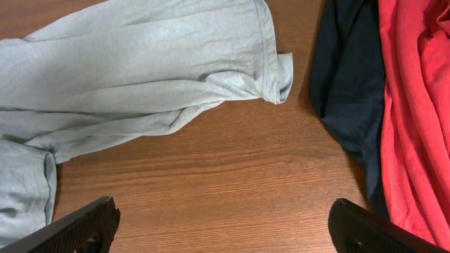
(1) What's the horizontal offset of the grey-blue cloth at column 116, row 74 from the tool tip in this view? I need it in mm. Answer in JSON. Use signs: + is right.
Solution: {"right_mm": -177}
(2) Along the approach axis only, how far from the fingertips to the grey-blue cloth at column 116, row 74? I need it in mm. Answer in JSON.
Solution: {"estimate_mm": 301}
